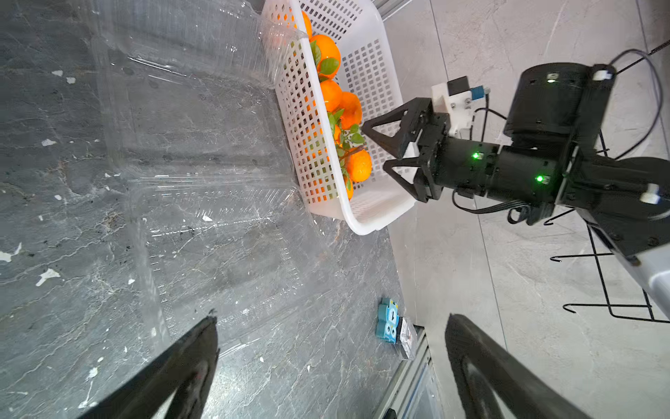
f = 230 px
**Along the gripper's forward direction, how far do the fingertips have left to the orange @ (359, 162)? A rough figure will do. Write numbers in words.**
twenty-eight centimetres

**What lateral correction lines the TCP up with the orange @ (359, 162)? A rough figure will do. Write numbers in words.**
four centimetres to the right

